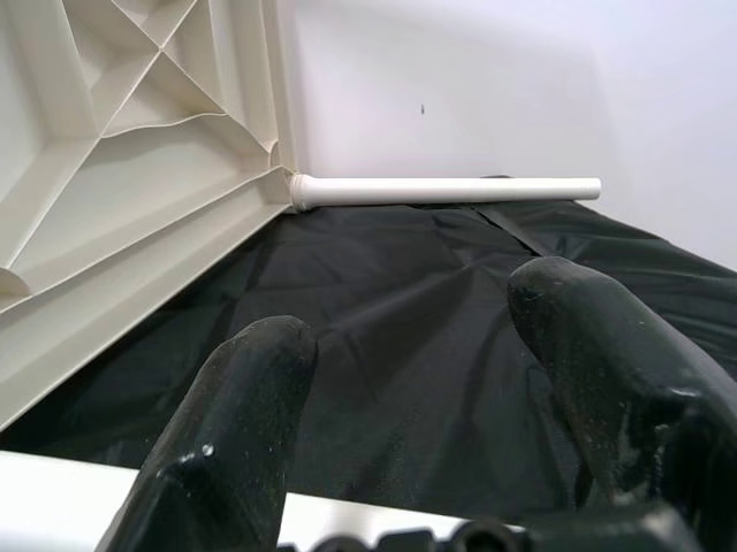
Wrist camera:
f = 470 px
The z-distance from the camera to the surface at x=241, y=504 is 6.4cm.
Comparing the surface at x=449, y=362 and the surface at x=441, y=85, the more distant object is the surface at x=441, y=85.
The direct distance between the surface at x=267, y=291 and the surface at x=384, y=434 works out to 20.8cm.
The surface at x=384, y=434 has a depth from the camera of 21.3cm.
